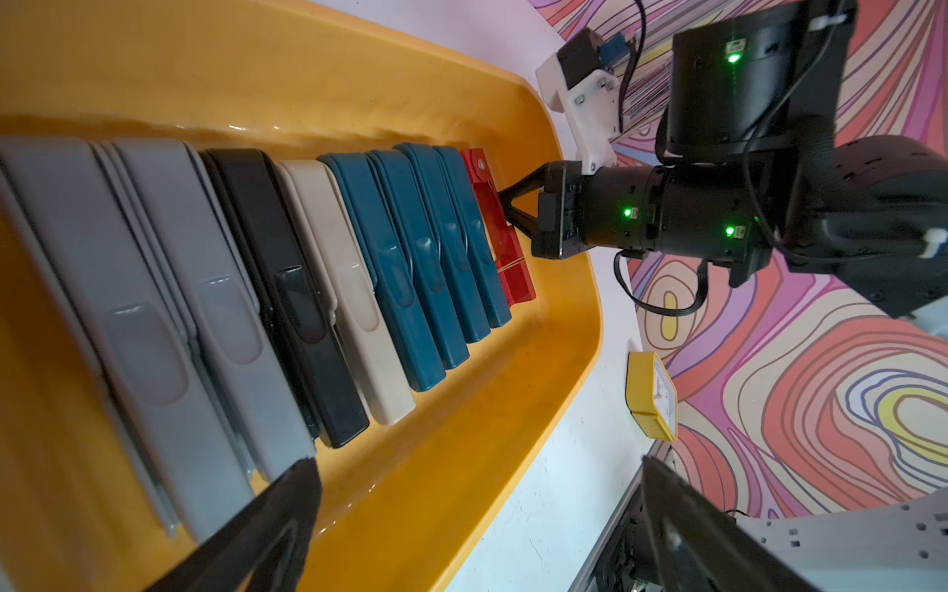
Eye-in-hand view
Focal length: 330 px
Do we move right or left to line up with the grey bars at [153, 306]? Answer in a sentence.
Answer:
To line up with the grey bars at [153, 306], the gripper must shift left.
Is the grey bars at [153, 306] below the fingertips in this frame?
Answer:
No.
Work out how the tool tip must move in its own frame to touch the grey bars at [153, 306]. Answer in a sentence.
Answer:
In the gripper's frame, the offset from the fingertips to the grey bars at [153, 306] is 11.6 cm left, 2.9 cm up and 4.2 cm forward.
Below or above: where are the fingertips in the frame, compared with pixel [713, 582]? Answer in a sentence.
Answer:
The fingertips appear above pixel [713, 582] in the frame.
